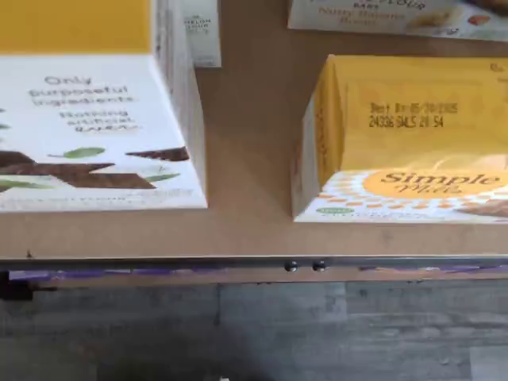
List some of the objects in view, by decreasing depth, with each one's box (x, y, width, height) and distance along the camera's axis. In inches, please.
1. yellow and white box: [292, 56, 216, 167]; 6.5 in
2. yellow and white box: [0, 0, 207, 212]; 5.2 in

